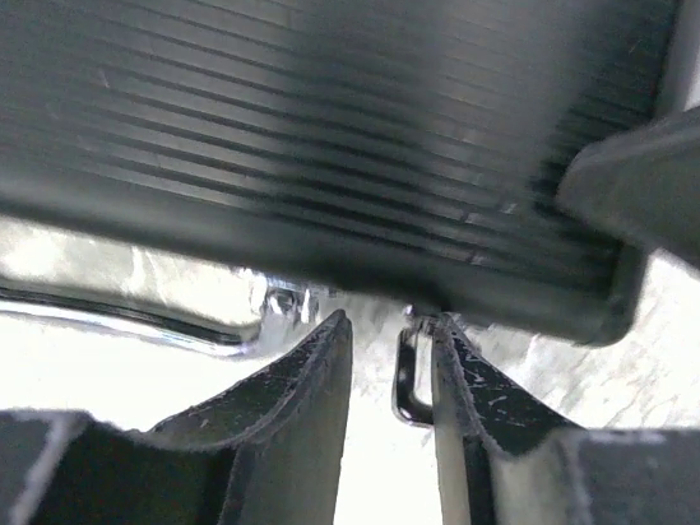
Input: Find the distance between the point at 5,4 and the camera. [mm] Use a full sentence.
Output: The depth of the point at 5,4 is 127 millimetres.
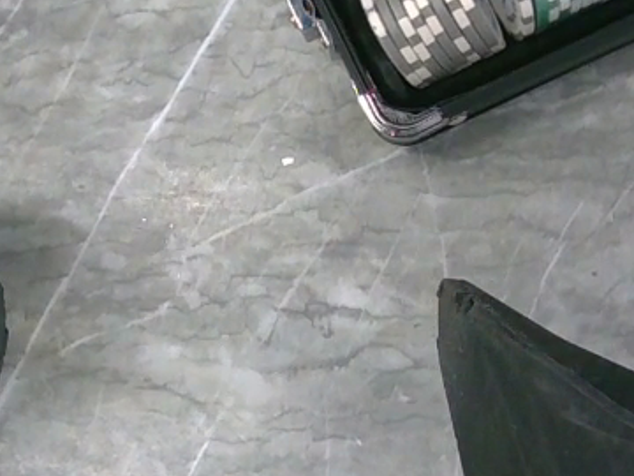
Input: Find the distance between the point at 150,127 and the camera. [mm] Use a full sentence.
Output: The depth of the point at 150,127 is 276 millimetres.
